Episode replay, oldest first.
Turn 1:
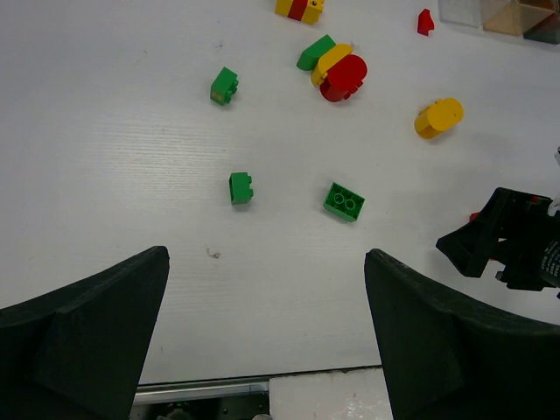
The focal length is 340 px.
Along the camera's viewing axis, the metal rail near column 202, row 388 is 37.7 cm out.
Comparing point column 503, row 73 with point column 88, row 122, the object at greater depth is point column 503, row 73.
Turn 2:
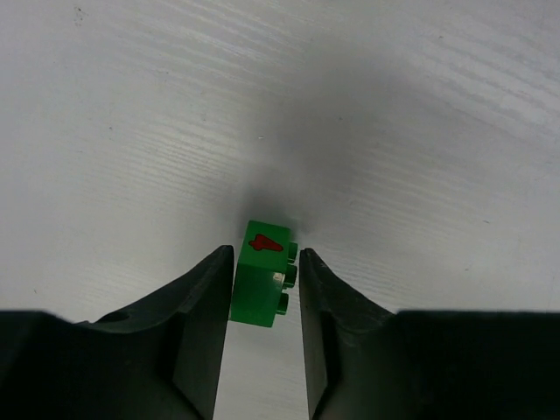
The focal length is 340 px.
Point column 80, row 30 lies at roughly 12.0 cm from the camera.
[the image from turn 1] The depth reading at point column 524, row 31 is 54.7 cm.
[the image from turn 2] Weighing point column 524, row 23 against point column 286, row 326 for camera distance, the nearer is point column 524, row 23.
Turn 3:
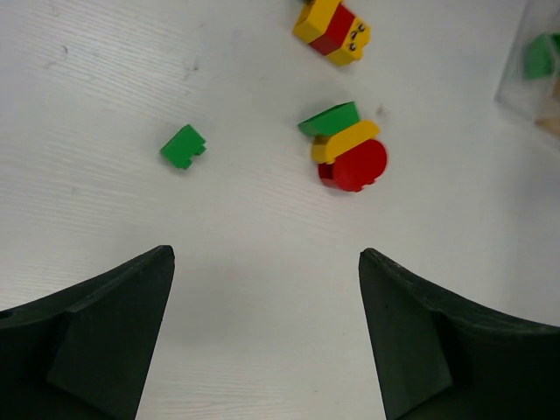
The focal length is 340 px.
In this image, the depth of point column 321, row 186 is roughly 34.4 cm.
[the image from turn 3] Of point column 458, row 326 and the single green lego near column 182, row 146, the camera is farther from the single green lego near column 182, row 146.
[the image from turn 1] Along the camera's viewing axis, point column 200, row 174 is 41.2 cm out.
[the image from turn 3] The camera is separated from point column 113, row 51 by 26.2 cm.
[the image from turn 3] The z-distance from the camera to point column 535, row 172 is 45.3 cm.
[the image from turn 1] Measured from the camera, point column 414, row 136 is 48.7 cm away.
